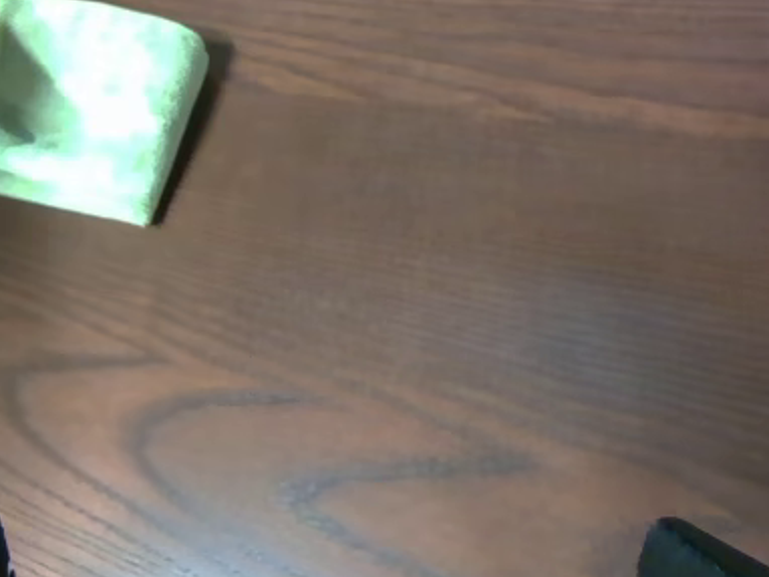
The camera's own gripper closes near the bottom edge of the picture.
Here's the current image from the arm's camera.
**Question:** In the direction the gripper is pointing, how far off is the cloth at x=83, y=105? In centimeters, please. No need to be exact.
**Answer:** Looking down the gripper's axis, the fingertips are behind the cloth at x=83, y=105 by 34 cm.

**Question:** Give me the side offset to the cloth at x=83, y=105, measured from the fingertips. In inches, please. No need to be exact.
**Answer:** The left/right gap between the gripper fingers and the cloth at x=83, y=105 measures 6 in to the left.

